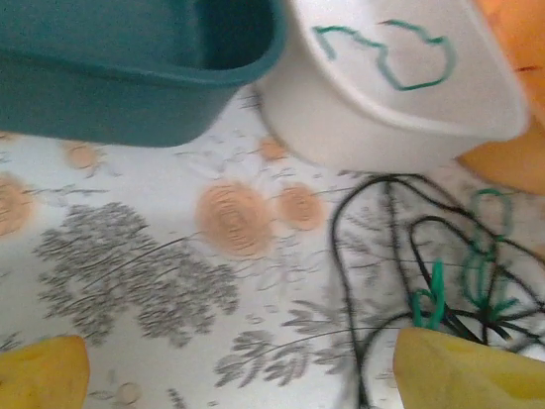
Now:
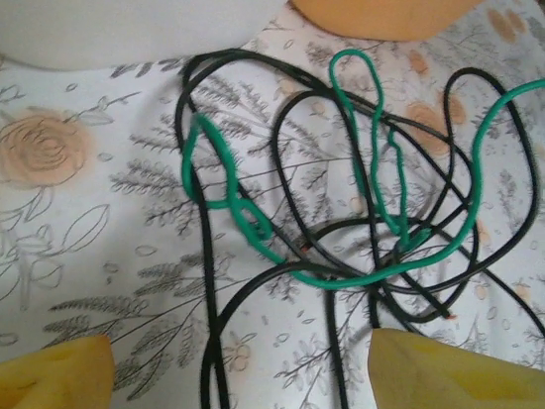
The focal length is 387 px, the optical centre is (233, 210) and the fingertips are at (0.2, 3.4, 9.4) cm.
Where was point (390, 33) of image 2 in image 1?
[528, 186]
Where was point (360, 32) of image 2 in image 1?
[504, 181]
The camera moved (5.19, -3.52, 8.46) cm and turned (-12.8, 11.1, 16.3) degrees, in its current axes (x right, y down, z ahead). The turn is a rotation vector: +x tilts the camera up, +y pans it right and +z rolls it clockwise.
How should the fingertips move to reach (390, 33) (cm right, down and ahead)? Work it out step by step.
Same point in image 1: (528, 186)
Lens distortion: small, but there's too little parallax to triangulate reliably
Depth by eye ~ 23.3 cm
Right of the camera ~ 9.6 cm
Down from the camera ~ -10.8 cm
Offset = (right, down, depth) - fingertips = (9.6, -10.8, 23.3) - (0.2, 3.4, 9.4) = (9.4, -14.2, 13.9) cm
Between the fingers? no
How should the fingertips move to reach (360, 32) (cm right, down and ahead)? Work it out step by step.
Same point in image 1: (504, 181)
Lens distortion: small, but there's too little parallax to triangulate reliably
Depth by eye ~ 22.3 cm
Right of the camera ~ 7.4 cm
Down from the camera ~ -10.4 cm
Offset = (right, down, depth) - fingertips = (7.4, -10.4, 22.3) - (0.2, 3.4, 9.4) = (7.2, -13.8, 12.9) cm
Between the fingers? no
